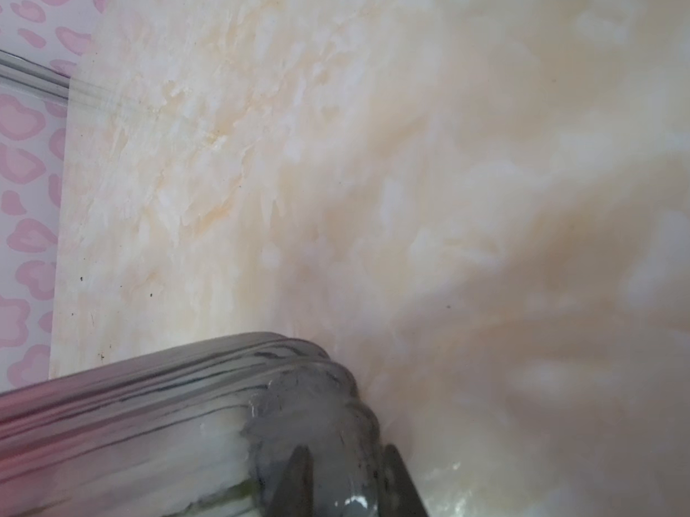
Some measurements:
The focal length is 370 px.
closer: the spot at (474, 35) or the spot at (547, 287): the spot at (547, 287)
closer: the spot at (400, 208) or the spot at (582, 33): the spot at (582, 33)
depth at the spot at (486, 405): 114 mm
